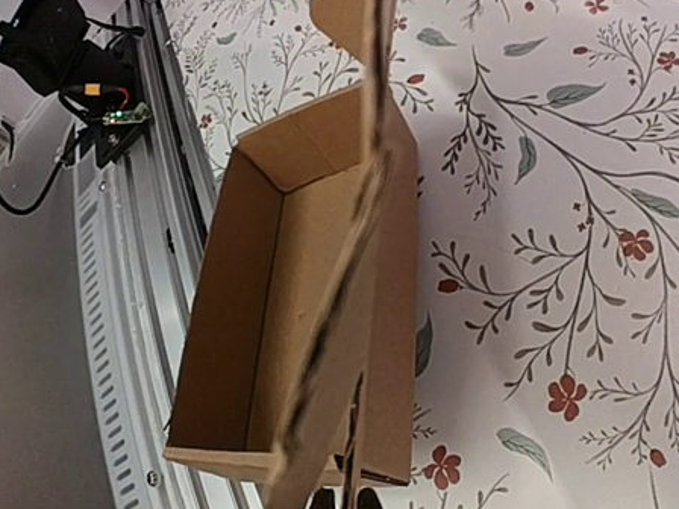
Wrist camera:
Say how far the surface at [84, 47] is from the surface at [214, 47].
14.0cm

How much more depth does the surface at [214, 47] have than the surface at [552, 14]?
17.3cm

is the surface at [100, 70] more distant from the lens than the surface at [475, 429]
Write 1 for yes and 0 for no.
1

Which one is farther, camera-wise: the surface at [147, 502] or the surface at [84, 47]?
the surface at [84, 47]

